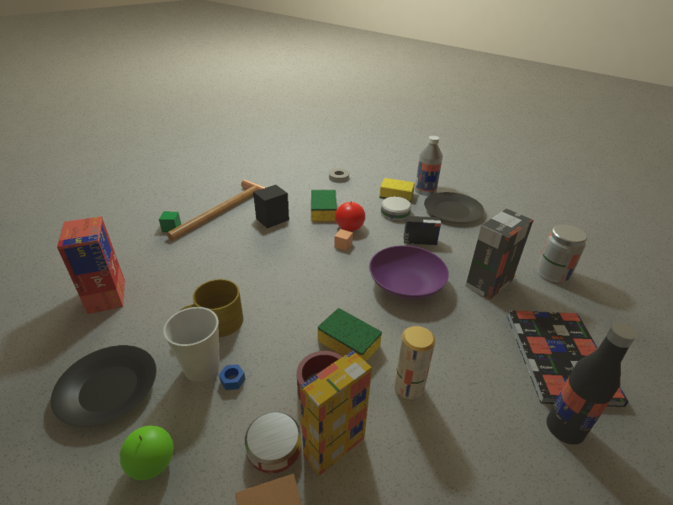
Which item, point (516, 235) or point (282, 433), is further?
point (516, 235)

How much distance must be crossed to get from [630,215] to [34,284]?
1576mm

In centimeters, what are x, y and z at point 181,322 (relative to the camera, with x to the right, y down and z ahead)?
(-27.4, 12.4, 76.1)

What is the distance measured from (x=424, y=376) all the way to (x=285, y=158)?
1.027m

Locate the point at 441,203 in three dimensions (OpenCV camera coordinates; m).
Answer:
(0.313, -0.147, 1.286)

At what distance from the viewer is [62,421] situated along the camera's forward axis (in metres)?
0.681

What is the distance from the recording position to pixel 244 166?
4.824 ft

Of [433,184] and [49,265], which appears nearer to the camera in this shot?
[49,265]

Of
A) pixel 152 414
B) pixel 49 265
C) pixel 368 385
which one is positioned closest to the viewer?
pixel 368 385

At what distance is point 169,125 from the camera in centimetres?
175.5

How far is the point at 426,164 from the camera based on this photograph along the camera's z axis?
1270 millimetres

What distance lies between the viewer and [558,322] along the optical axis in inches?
34.69

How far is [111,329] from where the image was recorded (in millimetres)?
865

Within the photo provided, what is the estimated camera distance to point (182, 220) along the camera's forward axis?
1.189m

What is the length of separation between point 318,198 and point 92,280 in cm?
60.5

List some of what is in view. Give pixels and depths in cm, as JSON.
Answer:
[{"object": "box", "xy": [92, 264], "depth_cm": 83.6}, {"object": "sponge", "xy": [323, 205], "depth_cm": 119.0}]

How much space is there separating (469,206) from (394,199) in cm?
23.0

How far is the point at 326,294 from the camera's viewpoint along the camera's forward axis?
961 millimetres
